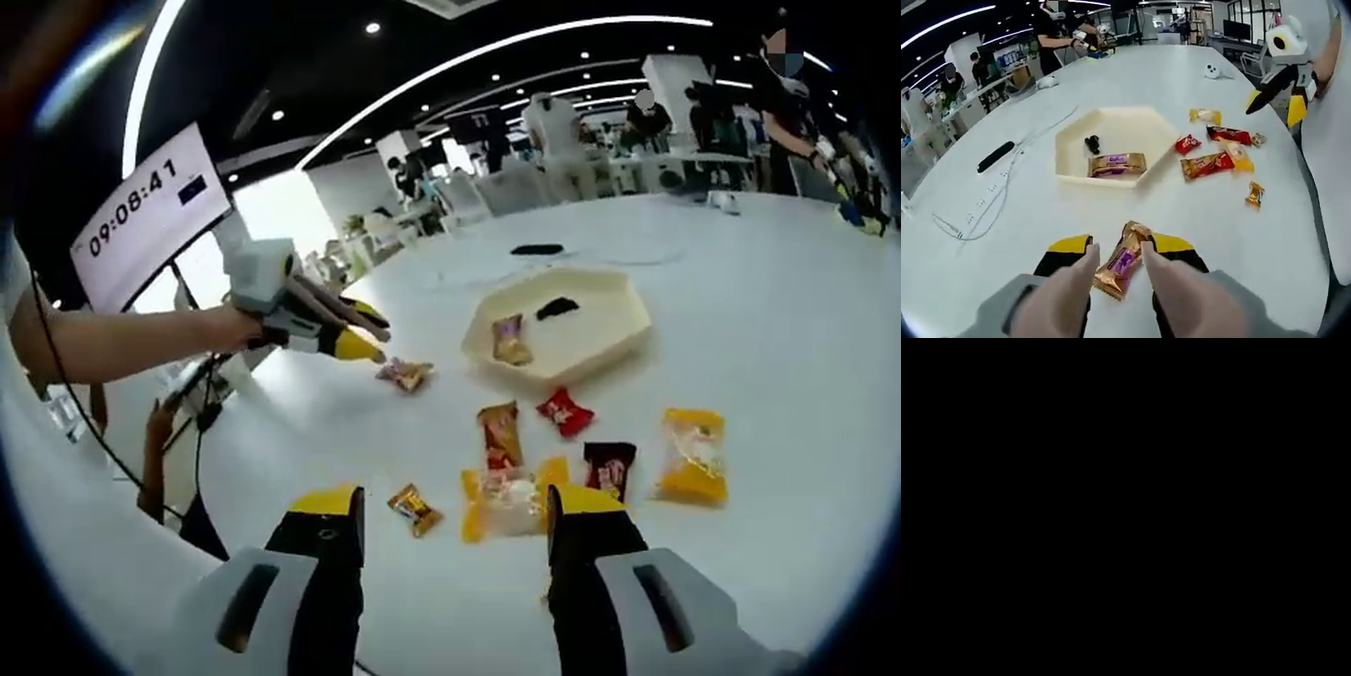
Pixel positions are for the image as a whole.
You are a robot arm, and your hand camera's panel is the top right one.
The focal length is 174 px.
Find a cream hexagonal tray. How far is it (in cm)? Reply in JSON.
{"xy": [1068, 157], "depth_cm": 28.9}
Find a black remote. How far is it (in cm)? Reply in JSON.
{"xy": [995, 157], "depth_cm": 33.6}
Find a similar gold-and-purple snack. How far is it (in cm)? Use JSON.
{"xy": [1117, 166], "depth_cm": 23.9}
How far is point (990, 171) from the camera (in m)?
0.321
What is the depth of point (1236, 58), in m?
1.873
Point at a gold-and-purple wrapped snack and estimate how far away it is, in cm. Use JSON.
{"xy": [1124, 269], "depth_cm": 13.8}
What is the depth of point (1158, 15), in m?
4.423
